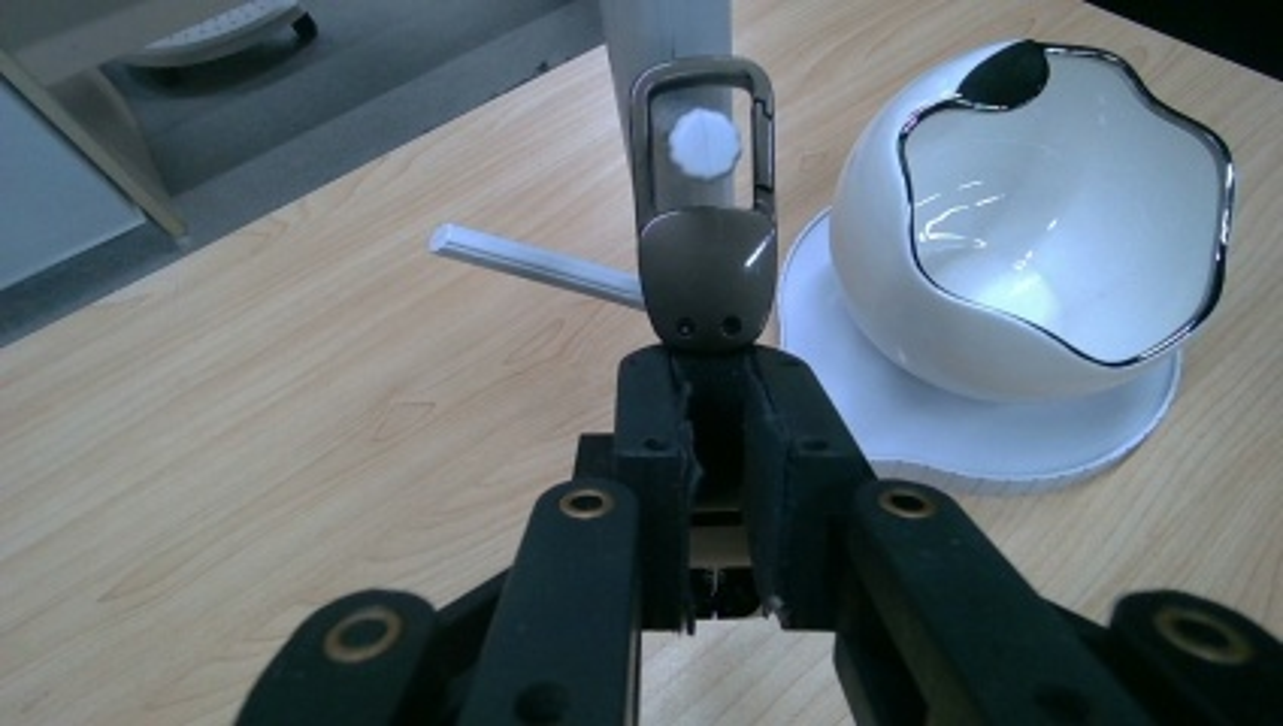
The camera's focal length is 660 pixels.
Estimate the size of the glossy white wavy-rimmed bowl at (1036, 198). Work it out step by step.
Actual size ≈ 13.3 cm
Edges: (837, 197), (1224, 248)
Size in pixels = √((1224 − 837)² + (248 − 197)²) = 390 px
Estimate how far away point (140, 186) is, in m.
1.21
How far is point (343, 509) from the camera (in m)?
0.28
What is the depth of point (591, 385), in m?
0.31
